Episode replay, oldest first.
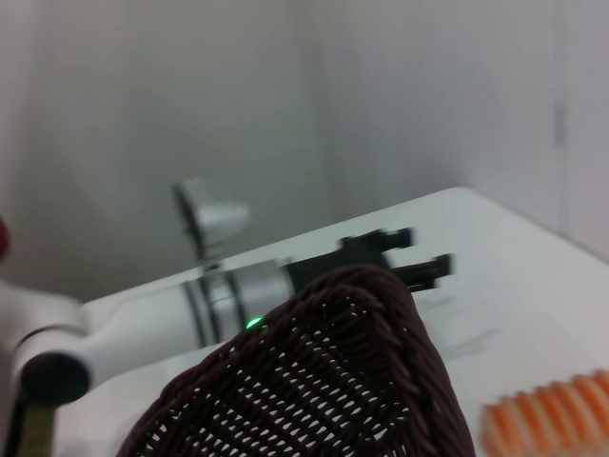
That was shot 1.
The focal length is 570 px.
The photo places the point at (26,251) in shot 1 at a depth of 37.8 inches.
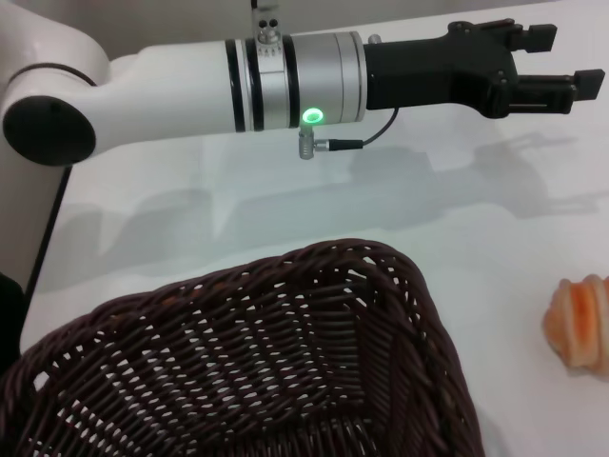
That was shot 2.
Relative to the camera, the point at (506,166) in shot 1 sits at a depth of 32.7 inches.
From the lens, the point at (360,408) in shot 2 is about 15.1 inches away.
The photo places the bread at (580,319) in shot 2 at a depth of 14.6 inches.
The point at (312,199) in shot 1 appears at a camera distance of 41.7 inches.
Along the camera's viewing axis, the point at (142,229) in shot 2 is 19.9 inches out.
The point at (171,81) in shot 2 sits 13.2 inches from the camera.
